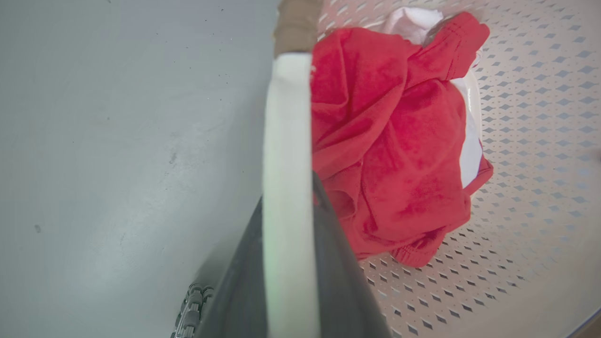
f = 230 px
**Is the point at column 383, row 202 further away from the camera than the point at column 411, row 250?
(A) No (B) Yes**
A

**How far does the camera sit from the point at column 428, row 101?
(A) 36.8 centimetres (B) 17.0 centimetres**
B

**How far apart, point to point, are the point at column 387, row 135 and the point at column 383, row 202?
(A) 2.5 centimetres (B) 5.0 centimetres (C) 9.8 centimetres (D) 19.2 centimetres**
B

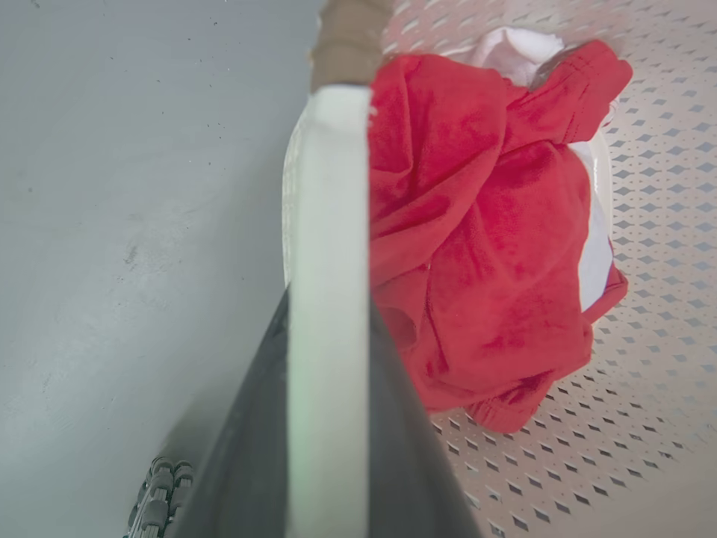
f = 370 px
**How far does the camera sit from the point at column 165, row 27?
(A) 36.1 centimetres (B) 55.9 centimetres (C) 15.1 centimetres (D) 23.3 centimetres**
A

**How far apart, point to point, are the point at column 165, row 27 and the point at column 4, row 109?
(A) 17.7 centimetres (B) 10.9 centimetres**
A

